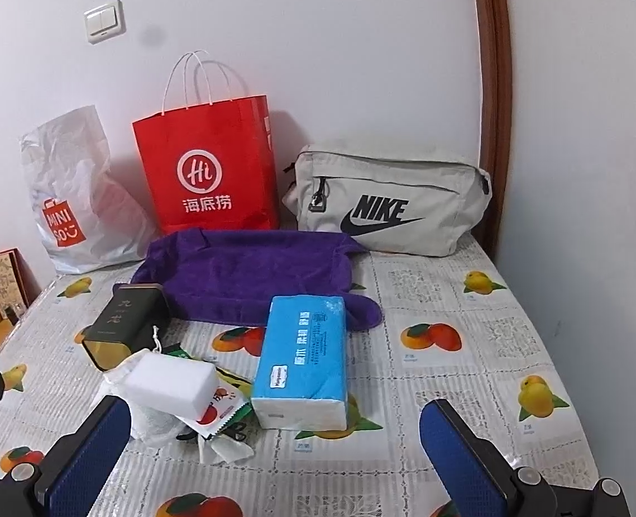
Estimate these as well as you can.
> Estimate the true distance between the spot at <138, 399> and the spot at <396, 306>. (in centimeters) Roughly is fine.
36
> How far off is the spot at <303, 318> from whoever took this picture, in centimeters? Roughly is fine.
38
> The spot at <473, 222> is how far from the spot at <350, 224>, in centimeters? Roughly is fine.
24
> In terms of distance from the camera, does the spot at <59, 270> exceed the spot at <396, 306>? (Y/N)
Y
> Find the depth of the spot at <138, 399>. (in centimeters) Roughly is fine.
27
> how far is the spot at <303, 318> from the spot at <59, 270> in real life
(in centimeters) Roughly is fine.
59
